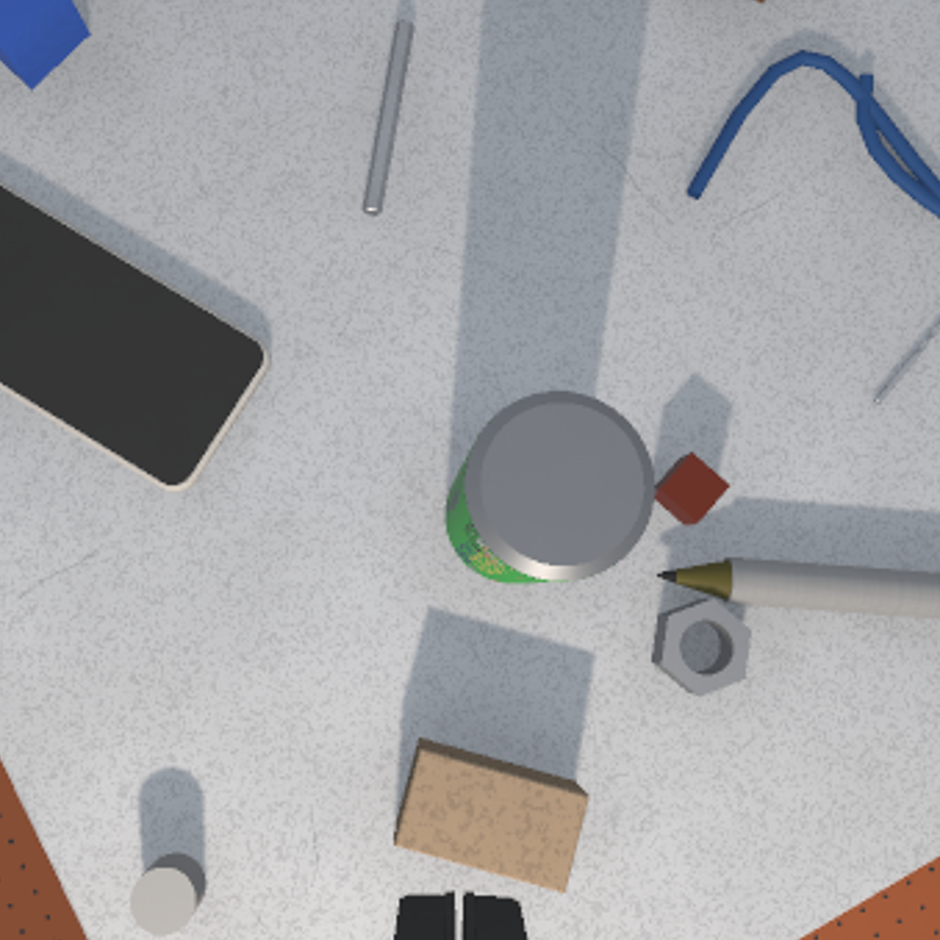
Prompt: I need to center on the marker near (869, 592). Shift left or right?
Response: Right

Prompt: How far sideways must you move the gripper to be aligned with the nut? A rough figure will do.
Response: Right 11 centimeters

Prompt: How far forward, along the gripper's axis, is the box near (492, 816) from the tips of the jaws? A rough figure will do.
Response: 22 centimeters

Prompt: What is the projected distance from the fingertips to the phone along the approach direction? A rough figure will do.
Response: 33 centimeters

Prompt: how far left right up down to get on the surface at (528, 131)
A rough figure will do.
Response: Right 4 centimeters and up 4 centimeters

